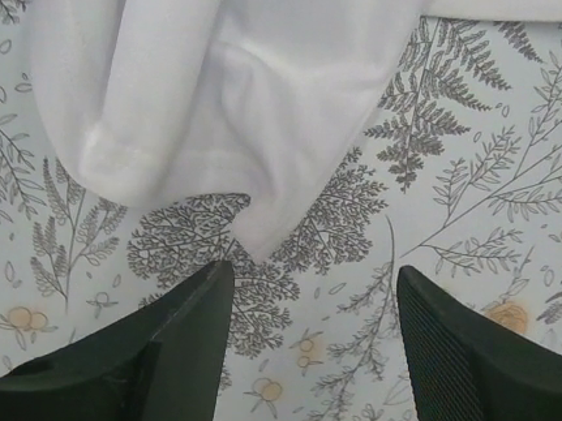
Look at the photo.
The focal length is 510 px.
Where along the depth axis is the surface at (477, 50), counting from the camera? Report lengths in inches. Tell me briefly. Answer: Looking through the camera, the surface at (477, 50) is about 8.5 in away.
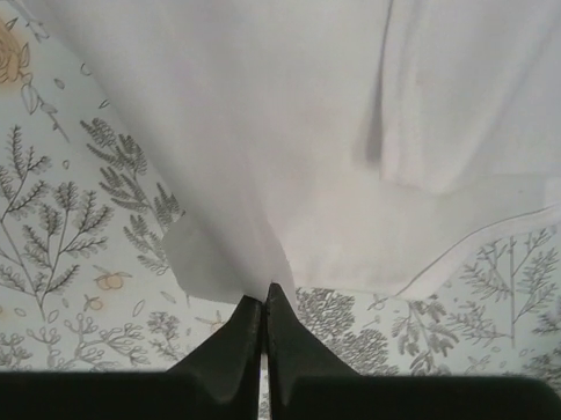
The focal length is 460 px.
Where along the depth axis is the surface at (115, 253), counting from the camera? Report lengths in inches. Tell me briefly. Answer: Looking through the camera, the surface at (115, 253) is about 8.9 in away.
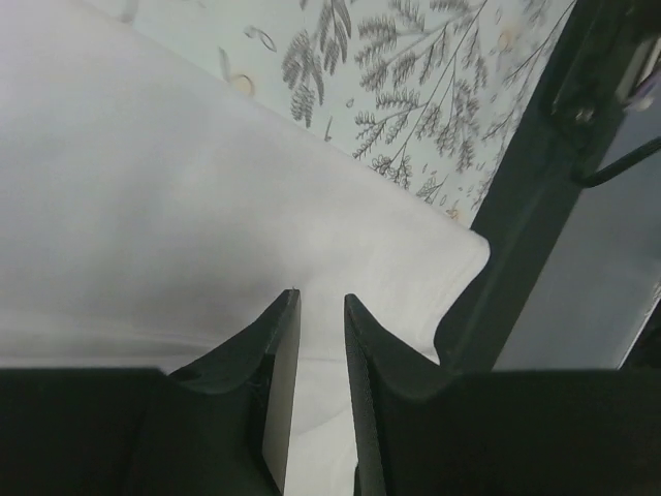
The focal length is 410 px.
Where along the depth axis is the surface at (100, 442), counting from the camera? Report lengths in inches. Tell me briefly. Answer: Looking through the camera, the surface at (100, 442) is about 1.2 in away.
